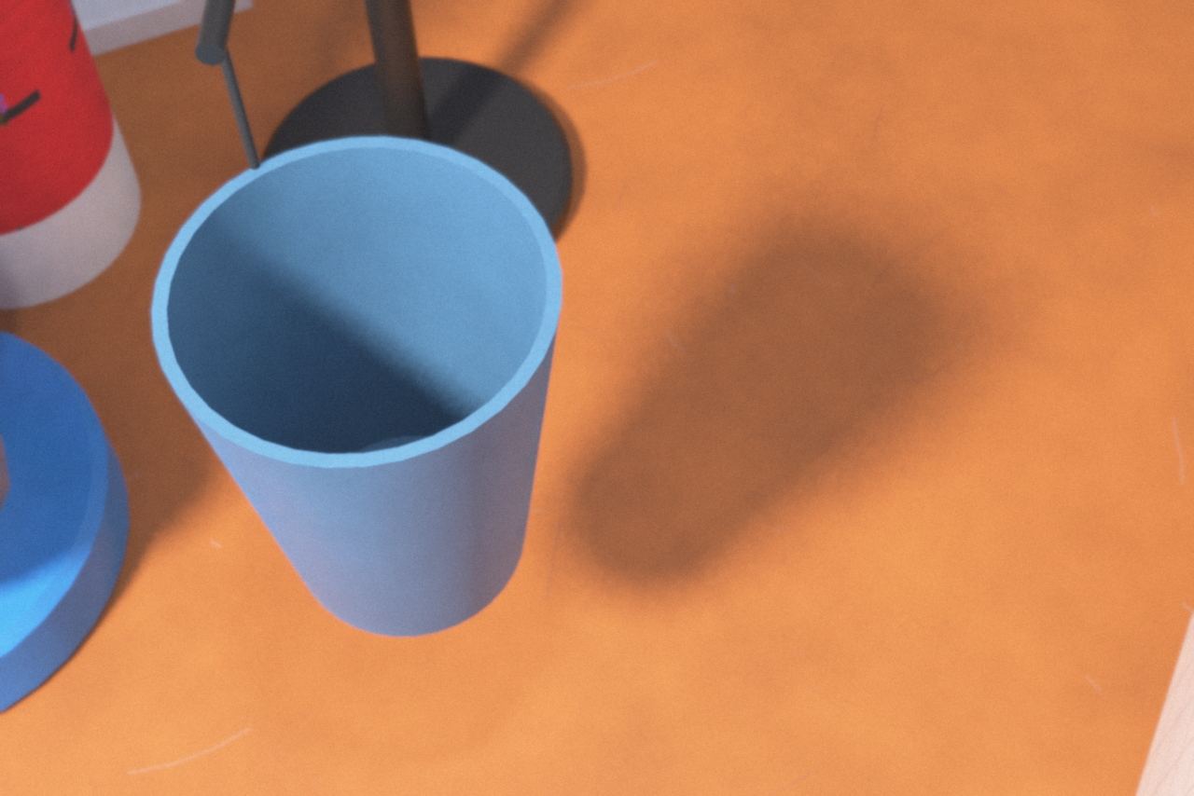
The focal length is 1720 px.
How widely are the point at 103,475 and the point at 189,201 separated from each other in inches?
5.59

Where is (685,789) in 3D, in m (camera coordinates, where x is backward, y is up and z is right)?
(-0.518, -0.118, 0.027)

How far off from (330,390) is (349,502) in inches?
3.28

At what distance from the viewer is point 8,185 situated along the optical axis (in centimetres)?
57.0

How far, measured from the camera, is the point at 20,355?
56.6cm

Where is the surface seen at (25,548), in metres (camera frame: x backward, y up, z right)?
(-0.527, -0.046, -0.175)

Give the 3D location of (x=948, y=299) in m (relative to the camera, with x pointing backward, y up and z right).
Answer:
(-0.615, 0.035, 0.126)

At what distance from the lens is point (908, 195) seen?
2.105 feet

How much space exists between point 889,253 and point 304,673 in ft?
0.844

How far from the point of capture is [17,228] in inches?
23.12

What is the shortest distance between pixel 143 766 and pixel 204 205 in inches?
9.23

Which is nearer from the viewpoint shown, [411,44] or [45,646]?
[45,646]

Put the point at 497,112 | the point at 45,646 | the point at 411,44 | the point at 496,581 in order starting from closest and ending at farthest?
1. the point at 496,581
2. the point at 45,646
3. the point at 411,44
4. the point at 497,112

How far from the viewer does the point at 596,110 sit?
667 mm

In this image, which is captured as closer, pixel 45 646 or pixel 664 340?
pixel 45 646

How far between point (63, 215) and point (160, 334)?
0.280 m

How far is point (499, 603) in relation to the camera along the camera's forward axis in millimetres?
553

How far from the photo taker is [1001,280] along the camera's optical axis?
2.032ft

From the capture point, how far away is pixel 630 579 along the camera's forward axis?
556mm

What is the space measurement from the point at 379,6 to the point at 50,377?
0.529ft

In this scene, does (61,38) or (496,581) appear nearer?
(496,581)

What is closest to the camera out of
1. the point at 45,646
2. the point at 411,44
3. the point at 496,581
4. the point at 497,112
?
the point at 496,581

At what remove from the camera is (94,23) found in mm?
678
